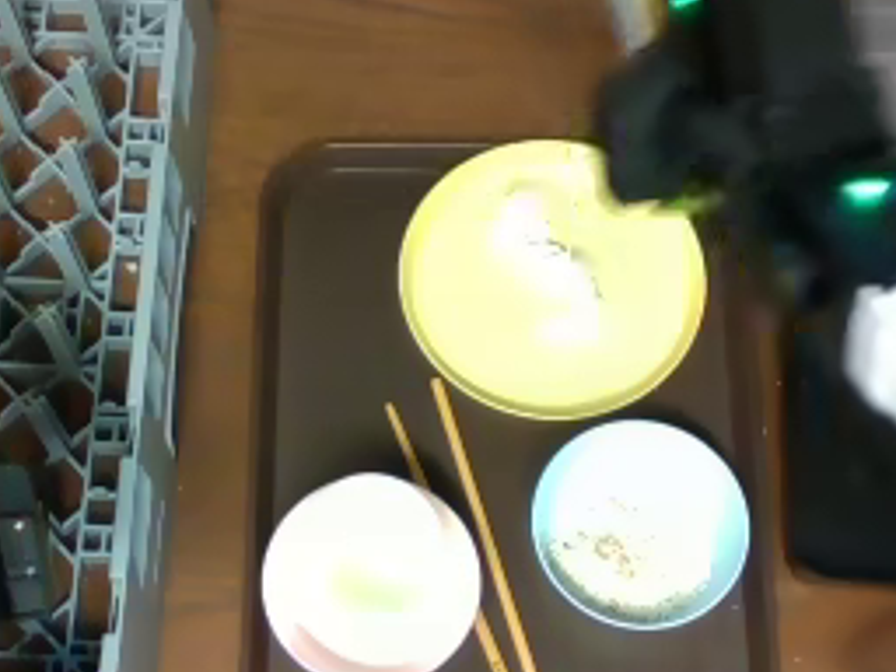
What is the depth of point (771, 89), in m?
0.59
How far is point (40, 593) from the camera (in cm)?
66.3
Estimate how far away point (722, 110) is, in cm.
65.8
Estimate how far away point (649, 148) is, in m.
0.72
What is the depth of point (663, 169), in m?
0.72
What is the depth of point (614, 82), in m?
0.70
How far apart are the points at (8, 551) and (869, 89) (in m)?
0.38
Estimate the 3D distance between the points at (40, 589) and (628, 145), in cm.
32.3
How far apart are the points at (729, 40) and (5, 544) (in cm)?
34.9
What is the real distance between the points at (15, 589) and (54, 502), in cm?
6.4
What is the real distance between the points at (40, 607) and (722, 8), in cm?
36.1
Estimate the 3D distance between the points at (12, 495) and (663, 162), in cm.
32.3
